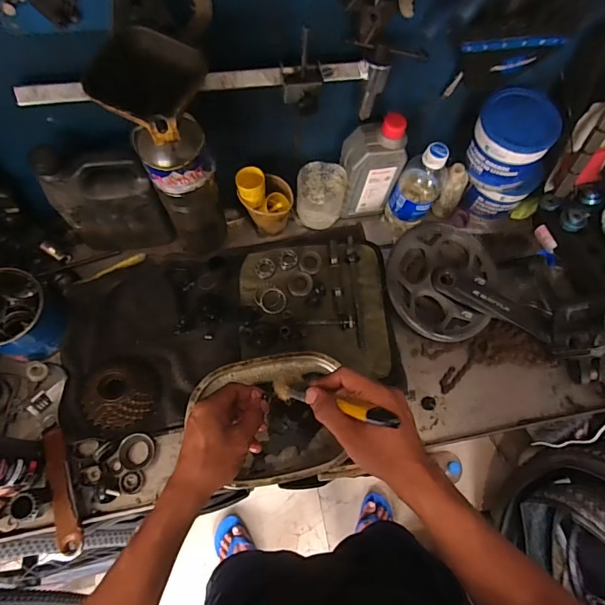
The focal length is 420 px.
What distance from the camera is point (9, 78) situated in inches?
17.17

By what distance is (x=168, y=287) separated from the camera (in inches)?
24.67

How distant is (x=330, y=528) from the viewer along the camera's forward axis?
127.7 cm

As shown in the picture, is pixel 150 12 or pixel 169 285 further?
pixel 169 285

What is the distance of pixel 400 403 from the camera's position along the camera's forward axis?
1.390 ft

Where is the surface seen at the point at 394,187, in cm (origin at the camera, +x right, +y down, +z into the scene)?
(13.9, -17.4, 63.8)

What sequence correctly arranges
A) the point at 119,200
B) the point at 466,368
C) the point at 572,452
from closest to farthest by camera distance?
1. the point at 119,200
2. the point at 466,368
3. the point at 572,452

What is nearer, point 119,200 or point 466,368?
point 119,200

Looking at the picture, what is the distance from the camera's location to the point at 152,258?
2.102 feet

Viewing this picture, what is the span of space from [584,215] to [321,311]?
434mm

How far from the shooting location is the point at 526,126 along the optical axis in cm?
56.5

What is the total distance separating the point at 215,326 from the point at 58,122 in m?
0.314

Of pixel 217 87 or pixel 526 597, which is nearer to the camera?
pixel 526 597

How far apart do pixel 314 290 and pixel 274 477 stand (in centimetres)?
26.3

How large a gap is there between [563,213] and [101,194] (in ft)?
2.195

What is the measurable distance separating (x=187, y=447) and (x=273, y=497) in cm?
96.1

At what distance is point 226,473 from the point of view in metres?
0.415

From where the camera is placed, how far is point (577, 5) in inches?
17.23

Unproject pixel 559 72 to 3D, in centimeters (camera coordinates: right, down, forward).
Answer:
(34.3, -30.7, 56.7)

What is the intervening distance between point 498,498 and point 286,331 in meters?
1.019

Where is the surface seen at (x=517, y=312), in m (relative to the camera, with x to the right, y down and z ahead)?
(0.322, 0.015, 0.634)

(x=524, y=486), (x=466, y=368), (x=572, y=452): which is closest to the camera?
(x=466, y=368)

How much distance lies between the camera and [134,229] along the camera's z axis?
0.595 meters
